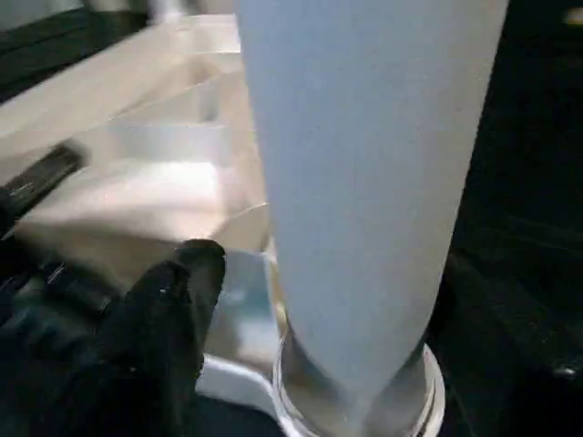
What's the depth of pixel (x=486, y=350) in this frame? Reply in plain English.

Pixel (x=486, y=350) sits about 2.8 inches away.

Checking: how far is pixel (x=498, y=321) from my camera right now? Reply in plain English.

Roughly 2.6 inches.

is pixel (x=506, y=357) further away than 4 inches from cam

nope

